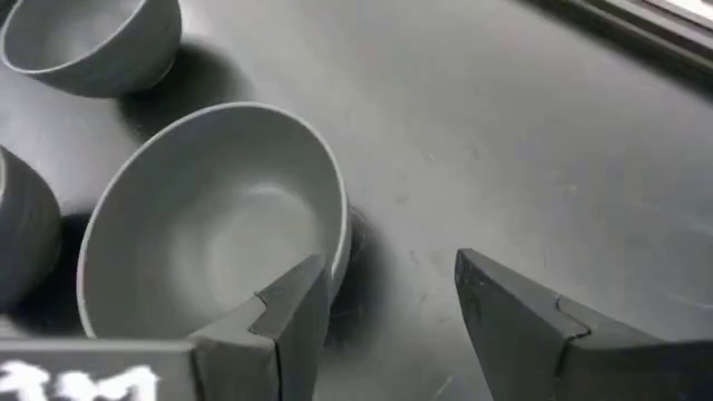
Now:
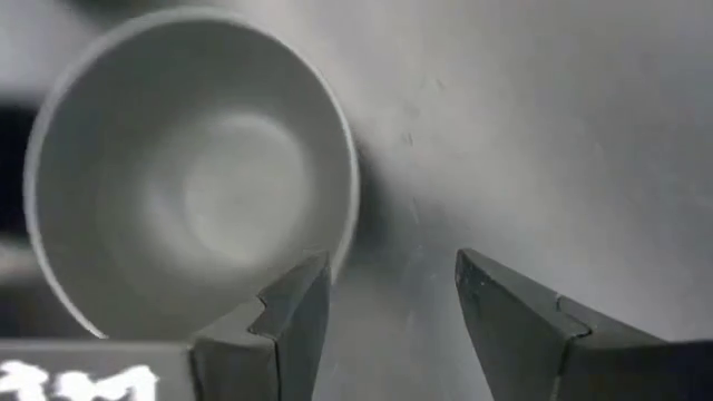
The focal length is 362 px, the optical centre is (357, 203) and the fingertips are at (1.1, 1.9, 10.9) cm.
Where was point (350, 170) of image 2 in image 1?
[341, 209]
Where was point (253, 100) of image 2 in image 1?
[270, 170]
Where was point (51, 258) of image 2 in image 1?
[87, 295]
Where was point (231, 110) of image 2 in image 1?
[253, 182]
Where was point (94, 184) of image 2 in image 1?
[135, 240]
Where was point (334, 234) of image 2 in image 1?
[332, 243]
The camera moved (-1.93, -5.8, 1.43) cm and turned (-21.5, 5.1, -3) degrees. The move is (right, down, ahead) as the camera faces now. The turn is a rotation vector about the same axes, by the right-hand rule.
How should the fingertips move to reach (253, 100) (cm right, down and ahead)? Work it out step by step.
Same point in image 1: (270, 170)
Lens distortion: small
Corrected for the turn = (270, 170) rotated by (21.5, -5.1, 3) degrees = (228, 11)
Disparity in y = 11 - 100 = -89 px
Pixels from centre = 11 - 203 = -192 px
Depth = (focal length · move down - pixels from centre · move ahead) / disparity = (362 · (-5.8) - (-192) · 1.43) / (-89) = (-2099.6 - (-274.56)) / (-89) = -1825.04 / (-89) = 20.5 cm
Right of the camera = (x - centre x) · depth / focal length = (253 - 357) · 20.5 / 362 = -5.9 cm
Down from the camera = (y - centre y) · depth / focal length = (100 - 203) · 20.5 / 362 = -5.8 cm
From the fingertips = (right, down, depth) - fingertips = (-5.9, -5.8, 20.5) - (1.1, 1.9, 10.9) = (-7.0, -7.7, 9.6) cm
Between the fingers? no
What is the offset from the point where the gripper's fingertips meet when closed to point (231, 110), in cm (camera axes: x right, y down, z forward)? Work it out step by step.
Same point in image 1: (253, 182)
Lens distortion: small
Corrected for the turn = (253, 182) rotated by (21.5, -5.1, 3) degrees = (209, 25)
Disparity in y = 25 - 110 = -85 px
Pixels from centre = 25 - 203 = -178 px
Depth = (focal length · move down - pixels from centre · move ahead) / disparity = (362 · (-5.8) - (-178) · 1.43) / (-85) = (-2099.6 - (-254.54)) / (-85) = -1845.06 / (-85) = 21.7 cm
Right of the camera = (x - centre x) · depth / focal length = (231 - 357) · 21.7 / 362 = -7.6 cm
Down from the camera = (y - centre y) · depth / focal length = (110 - 203) · 21.7 / 362 = -5.6 cm
From the fingertips = (right, down, depth) - fingertips = (-7.6, -5.6, 21.7) - (1.1, 1.9, 10.9) = (-8.7, -7.5, 10.8) cm
Between the fingers? no
